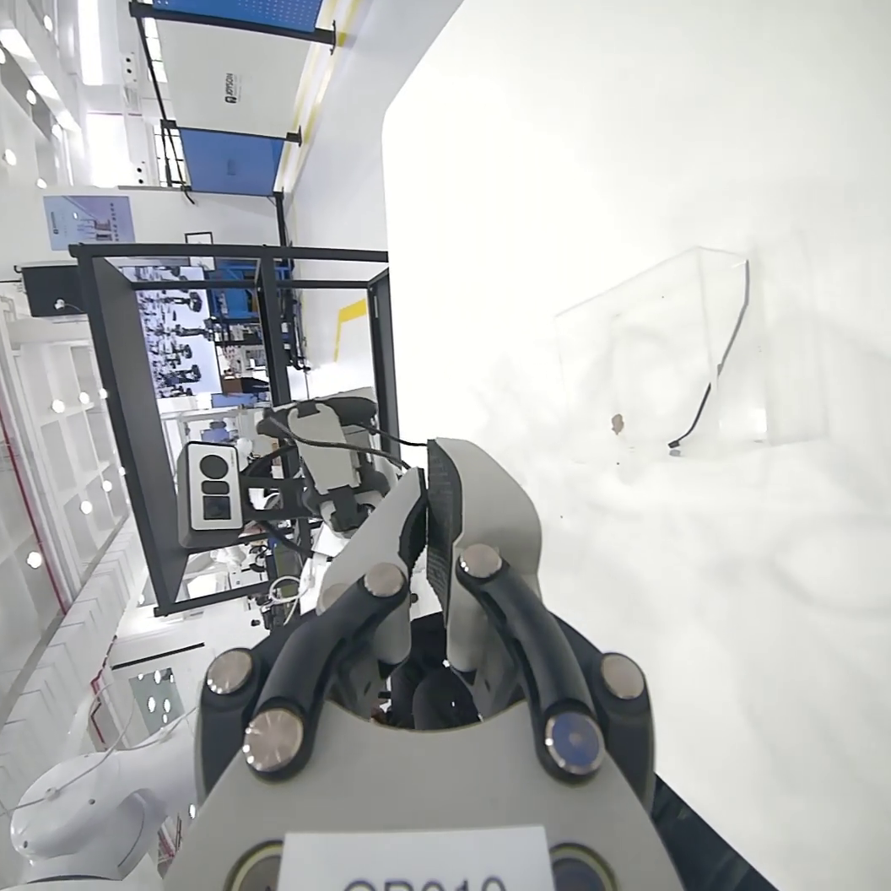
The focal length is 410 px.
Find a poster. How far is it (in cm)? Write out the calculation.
Location: (75, 218)
Endpoints: (48, 223), (130, 214)
Apparent size = sqrt((130 - 48)^2 + (223 - 214)^2) = 82 px
True size ≈ 64.8 cm
Depth = focal length * true size / apparent size = 410 * 64.8 / 82 = 324.0 cm
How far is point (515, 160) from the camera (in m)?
0.32
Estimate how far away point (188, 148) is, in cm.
322.1
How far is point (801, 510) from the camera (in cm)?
17.9
